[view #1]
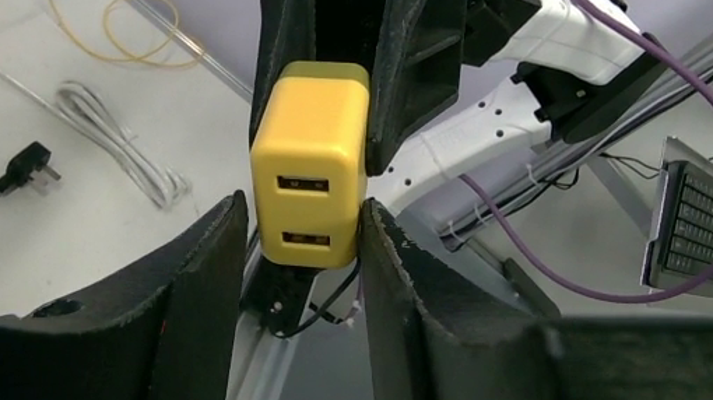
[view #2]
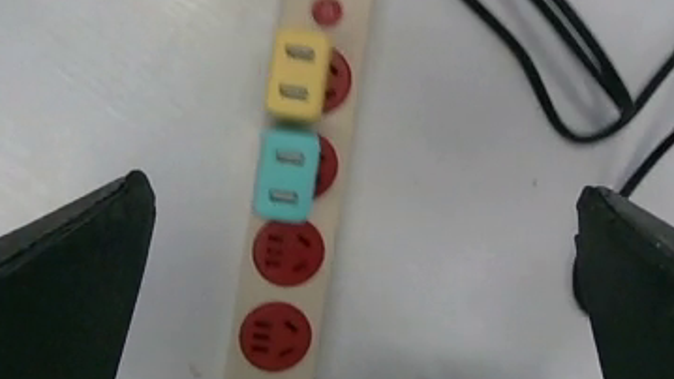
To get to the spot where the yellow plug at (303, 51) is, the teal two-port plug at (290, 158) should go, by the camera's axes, 6 mm to the right, 48 mm up and 0 mm forward.
